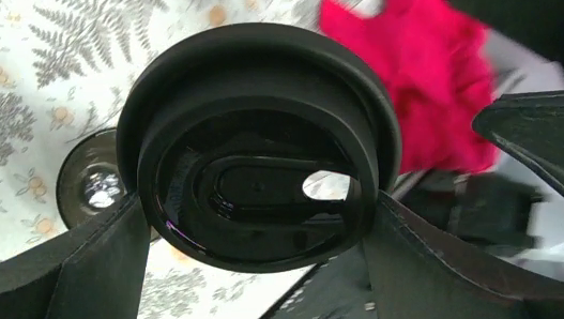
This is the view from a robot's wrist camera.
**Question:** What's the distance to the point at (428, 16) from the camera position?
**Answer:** 58.6 cm

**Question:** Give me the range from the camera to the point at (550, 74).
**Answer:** 70.1 cm

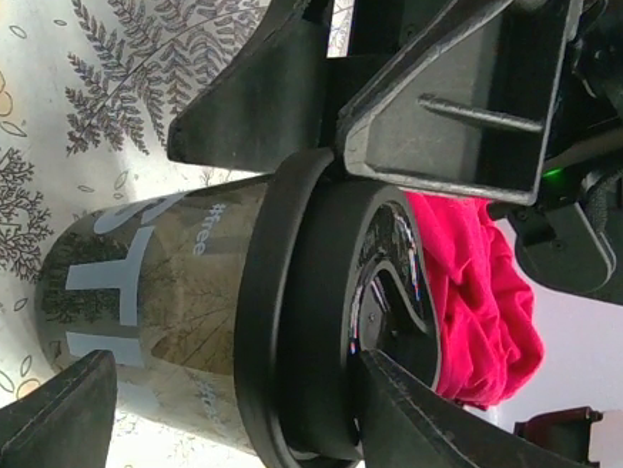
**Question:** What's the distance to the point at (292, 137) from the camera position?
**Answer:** 24.0 cm

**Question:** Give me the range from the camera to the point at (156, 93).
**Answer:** 24.2 cm

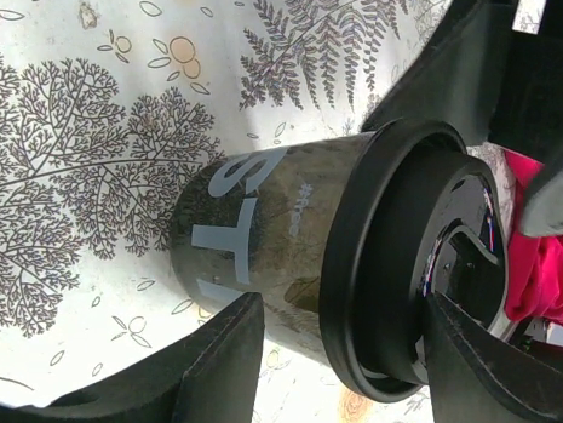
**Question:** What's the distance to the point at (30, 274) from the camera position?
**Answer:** 17.3 cm

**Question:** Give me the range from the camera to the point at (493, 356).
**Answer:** 8.8 cm

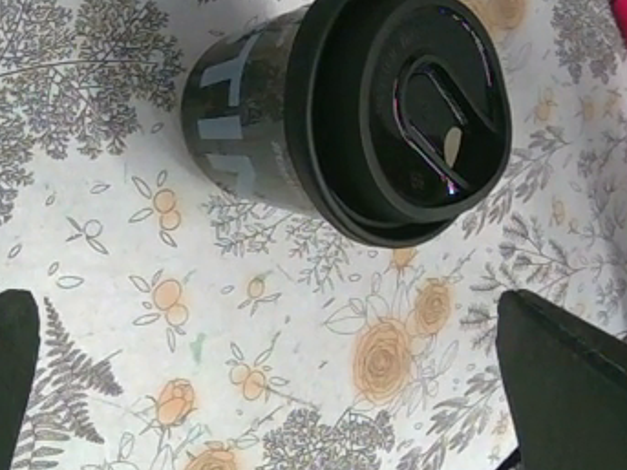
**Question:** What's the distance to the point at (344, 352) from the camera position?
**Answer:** 37.6 cm

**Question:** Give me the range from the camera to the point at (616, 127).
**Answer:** 51.4 cm

